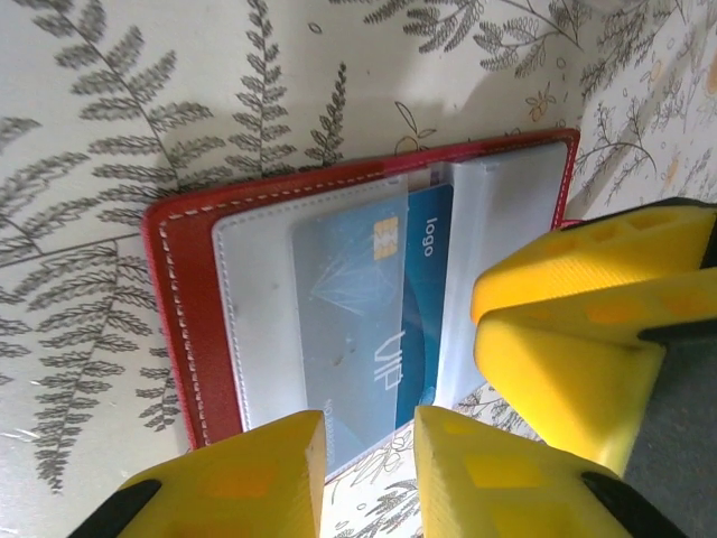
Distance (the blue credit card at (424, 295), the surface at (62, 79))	103 millimeters.
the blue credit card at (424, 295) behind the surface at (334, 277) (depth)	26 millimeters.
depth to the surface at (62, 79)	67 millimeters.
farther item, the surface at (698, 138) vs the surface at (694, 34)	The surface at (698, 138).
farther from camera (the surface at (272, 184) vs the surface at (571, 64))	The surface at (571, 64).
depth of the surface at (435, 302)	141 millimeters.
